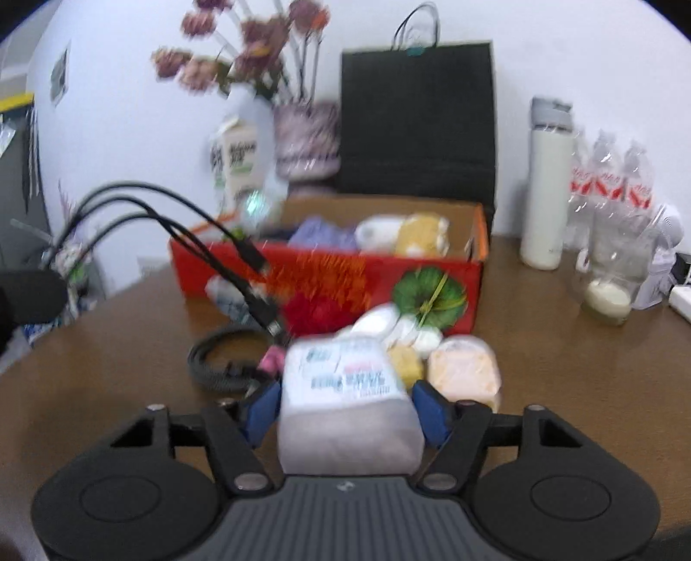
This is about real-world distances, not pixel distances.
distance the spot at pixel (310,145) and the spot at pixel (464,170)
0.255 m
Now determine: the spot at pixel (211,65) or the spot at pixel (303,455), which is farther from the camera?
the spot at pixel (211,65)
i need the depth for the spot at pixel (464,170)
0.407 m
